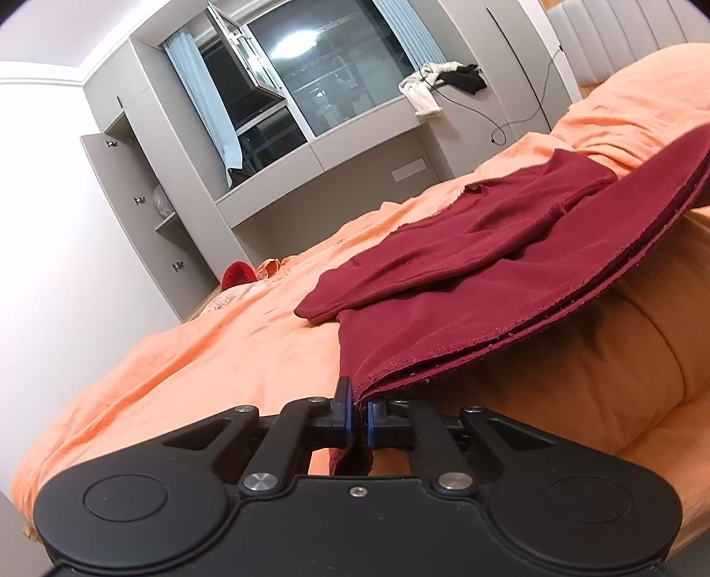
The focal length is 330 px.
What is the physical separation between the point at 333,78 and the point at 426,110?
1233 millimetres

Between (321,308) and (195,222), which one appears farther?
(195,222)

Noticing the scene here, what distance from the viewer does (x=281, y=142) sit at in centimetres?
248.8

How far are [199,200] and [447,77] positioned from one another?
5.758ft

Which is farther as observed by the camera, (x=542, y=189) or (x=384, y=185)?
(x=384, y=185)

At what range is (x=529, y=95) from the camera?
1603mm

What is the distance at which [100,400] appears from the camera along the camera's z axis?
1.554ft

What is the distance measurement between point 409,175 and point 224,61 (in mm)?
1897

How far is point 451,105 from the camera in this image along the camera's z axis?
1.680 m

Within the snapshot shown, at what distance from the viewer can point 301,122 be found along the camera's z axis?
2.345 meters

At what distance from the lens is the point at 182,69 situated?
187.6 cm

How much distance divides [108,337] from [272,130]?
203.4cm

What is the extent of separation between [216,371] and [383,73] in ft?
9.279

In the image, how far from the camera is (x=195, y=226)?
6.553 ft

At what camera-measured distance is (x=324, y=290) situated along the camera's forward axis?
514mm

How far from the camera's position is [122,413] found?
1.496 ft

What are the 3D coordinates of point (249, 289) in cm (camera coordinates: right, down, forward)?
(-39.1, -5.5, 110.9)

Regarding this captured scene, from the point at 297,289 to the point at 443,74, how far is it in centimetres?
178.9

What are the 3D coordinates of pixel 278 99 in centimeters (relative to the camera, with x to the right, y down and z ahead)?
(-66.9, -163.7, 221.9)

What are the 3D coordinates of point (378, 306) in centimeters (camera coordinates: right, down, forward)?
(2.0, 0.1, 39.0)

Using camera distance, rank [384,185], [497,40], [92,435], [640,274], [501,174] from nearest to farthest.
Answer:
1. [640,274]
2. [92,435]
3. [501,174]
4. [497,40]
5. [384,185]

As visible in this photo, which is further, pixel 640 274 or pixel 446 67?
pixel 446 67

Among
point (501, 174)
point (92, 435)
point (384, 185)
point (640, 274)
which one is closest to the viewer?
point (640, 274)
